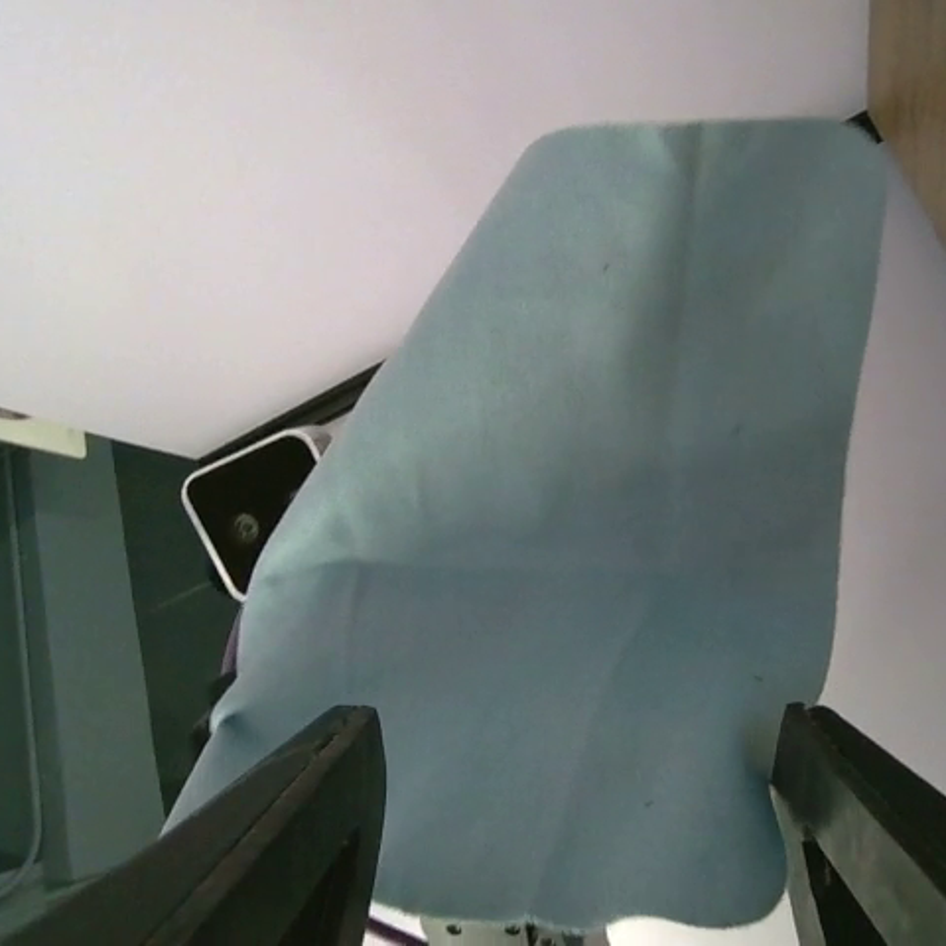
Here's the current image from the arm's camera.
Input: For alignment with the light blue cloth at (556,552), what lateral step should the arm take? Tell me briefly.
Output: Around 0.004 m left.
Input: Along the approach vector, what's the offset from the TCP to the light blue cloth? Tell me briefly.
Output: 0.039 m.
